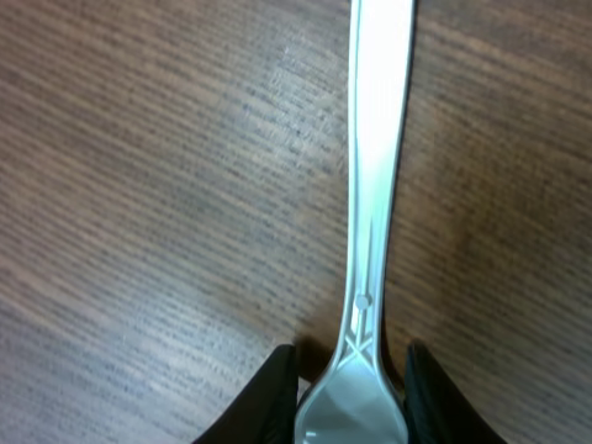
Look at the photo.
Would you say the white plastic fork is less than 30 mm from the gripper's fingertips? Yes.
